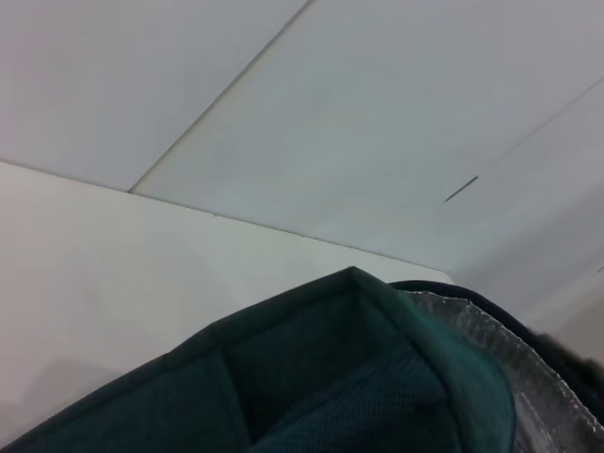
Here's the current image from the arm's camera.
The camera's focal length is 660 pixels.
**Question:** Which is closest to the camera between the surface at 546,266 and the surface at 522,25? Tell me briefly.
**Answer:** The surface at 522,25, it seems.

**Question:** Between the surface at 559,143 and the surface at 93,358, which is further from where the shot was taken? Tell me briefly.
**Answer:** Looks like the surface at 559,143.

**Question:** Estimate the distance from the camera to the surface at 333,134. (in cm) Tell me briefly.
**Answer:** The surface at 333,134 sits about 53.4 centimeters away.

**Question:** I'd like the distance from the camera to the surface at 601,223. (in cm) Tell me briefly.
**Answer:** Looks like 108.2 centimeters.

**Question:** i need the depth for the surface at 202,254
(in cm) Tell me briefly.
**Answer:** 50.7 centimeters.

